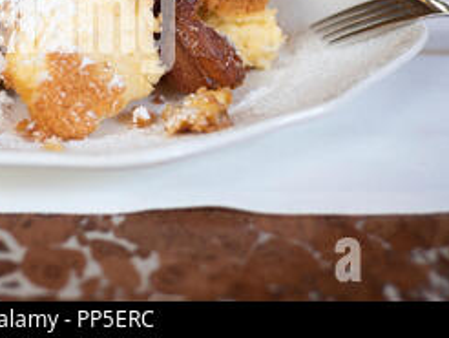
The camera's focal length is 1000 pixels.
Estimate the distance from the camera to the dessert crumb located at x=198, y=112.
0.349 meters
